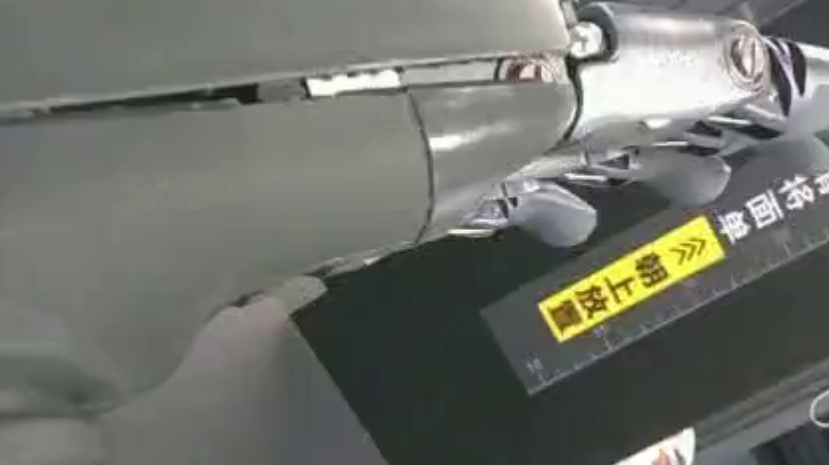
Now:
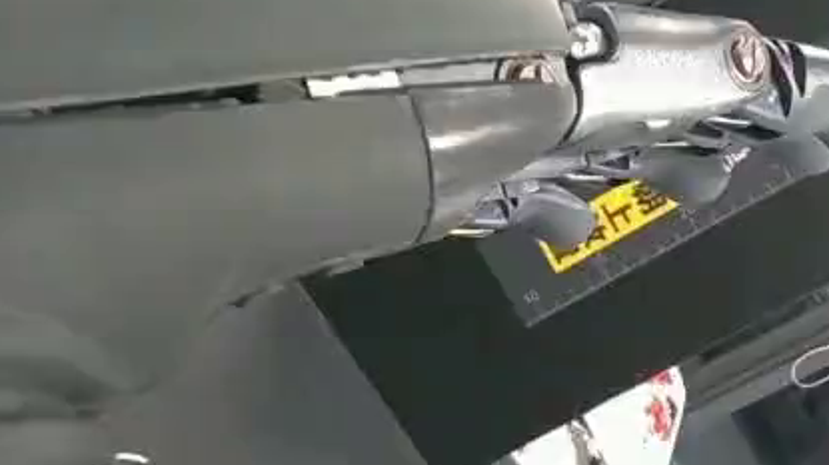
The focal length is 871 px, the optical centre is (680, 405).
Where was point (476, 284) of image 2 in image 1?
[478, 348]
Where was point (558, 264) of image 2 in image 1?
[561, 333]
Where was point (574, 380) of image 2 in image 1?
[576, 445]
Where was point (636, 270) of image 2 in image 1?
[639, 340]
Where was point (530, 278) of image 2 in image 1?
[532, 346]
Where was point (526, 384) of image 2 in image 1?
[528, 447]
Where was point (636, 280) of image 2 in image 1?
[639, 349]
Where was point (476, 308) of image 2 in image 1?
[481, 372]
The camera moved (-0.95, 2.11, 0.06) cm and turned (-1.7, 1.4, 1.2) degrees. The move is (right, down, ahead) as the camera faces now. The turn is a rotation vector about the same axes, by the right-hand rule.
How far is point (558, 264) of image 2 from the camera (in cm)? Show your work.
In image 1: (561, 333)
Lens distortion: small
Corrected for the turn = (561, 333) rotated by (1.7, -1.4, -1.2) degrees = (537, 309)
Shift in y = 309 - 264 = 45 px
Pixels from centre = 309 - 405 = -96 px
Depth = (focal length * move down - pixels from centre * move ahead) / shift = (871 * 2.11 - (-96) * 0.06) / 45 = (1837.81 - (-5.76)) / 45 = 1843.57 / 45 = 41.0 cm
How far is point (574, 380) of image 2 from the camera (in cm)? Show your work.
In image 1: (576, 445)
Lens distortion: small
Corrected for the turn = (576, 445) rotated by (1.7, -1.4, -1.2) degrees = (555, 422)
Shift in y = 422 - 380 = 42 px
Pixels from centre = 422 - 405 = 17 px
Depth = (focal length * move down - pixels from centre * move ahead) / shift = (871 * 2.11 - 17 * 0.06) / 42 = (1837.81 - 1.02) / 42 = 1836.79 / 42 = 43.7 cm
